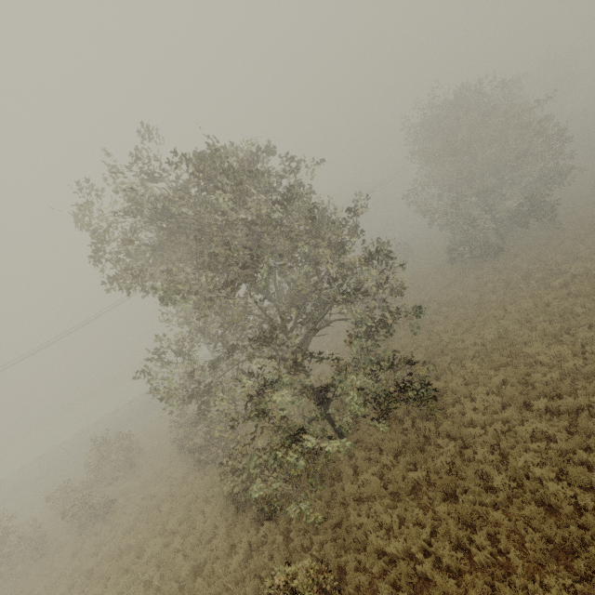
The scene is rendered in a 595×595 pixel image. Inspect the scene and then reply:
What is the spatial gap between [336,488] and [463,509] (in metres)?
4.80

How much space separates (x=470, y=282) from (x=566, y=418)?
50.1 ft

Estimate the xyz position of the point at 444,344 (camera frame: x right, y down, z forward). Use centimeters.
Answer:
(863, 275, 1742)

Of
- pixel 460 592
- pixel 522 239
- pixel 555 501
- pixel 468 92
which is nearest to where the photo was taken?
pixel 460 592

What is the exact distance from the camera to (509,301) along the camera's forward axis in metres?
18.4

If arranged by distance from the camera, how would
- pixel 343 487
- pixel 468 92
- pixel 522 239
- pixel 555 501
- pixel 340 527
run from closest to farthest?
pixel 555 501
pixel 340 527
pixel 343 487
pixel 468 92
pixel 522 239

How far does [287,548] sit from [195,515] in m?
5.54

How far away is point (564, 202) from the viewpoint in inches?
1248

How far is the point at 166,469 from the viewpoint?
18656 mm

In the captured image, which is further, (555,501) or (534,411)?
(534,411)

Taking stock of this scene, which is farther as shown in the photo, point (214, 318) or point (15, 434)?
point (15, 434)

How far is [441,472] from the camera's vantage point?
10.3 metres

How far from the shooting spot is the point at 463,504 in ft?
29.4

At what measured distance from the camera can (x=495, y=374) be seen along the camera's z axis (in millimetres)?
13422

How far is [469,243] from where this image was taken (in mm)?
26344

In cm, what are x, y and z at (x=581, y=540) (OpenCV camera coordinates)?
(693, 593, 726)

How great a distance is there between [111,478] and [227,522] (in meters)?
14.0

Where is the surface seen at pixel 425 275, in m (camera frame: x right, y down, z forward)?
(13.33, -2.28, 31.03)

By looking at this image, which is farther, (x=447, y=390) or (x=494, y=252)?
(x=494, y=252)
